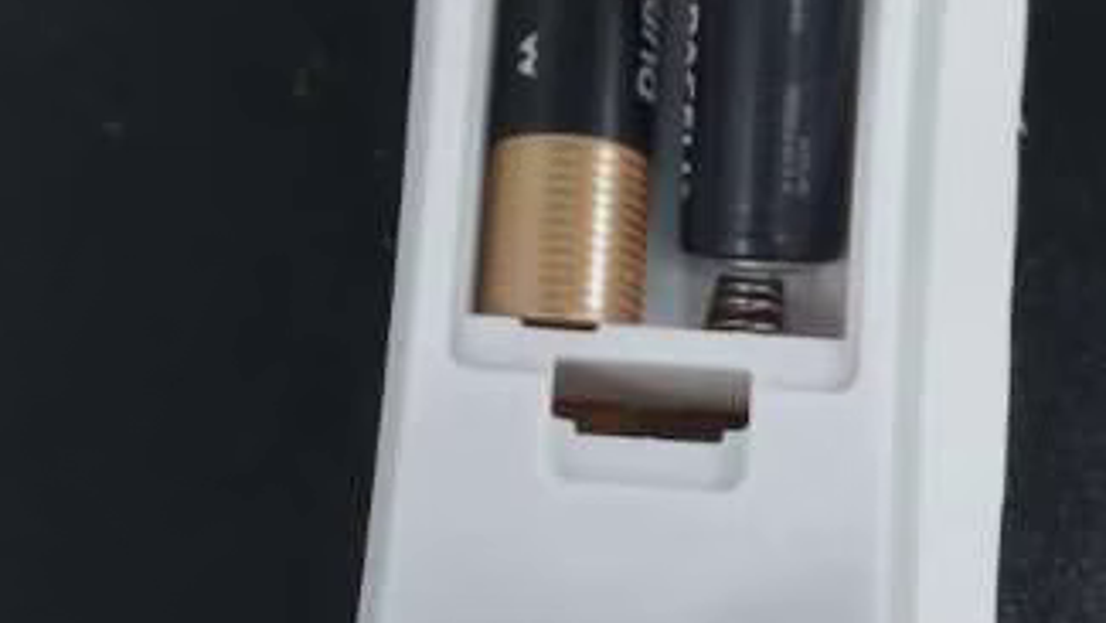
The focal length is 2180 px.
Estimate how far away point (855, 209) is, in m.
0.178
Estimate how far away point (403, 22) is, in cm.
19.8
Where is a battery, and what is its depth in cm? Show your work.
Position in the image: (580, 35)
Opposite edges: (497, 52), (660, 64)
Apparent size = sqrt((660 - 497)^2 + (64 - 52)^2) = 163 px
Actual size: about 1.4 cm
Distance = focal length * actual size / apparent size = 2180 * 1.4 / 163 = 18.7 cm
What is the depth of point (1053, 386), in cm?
19.5
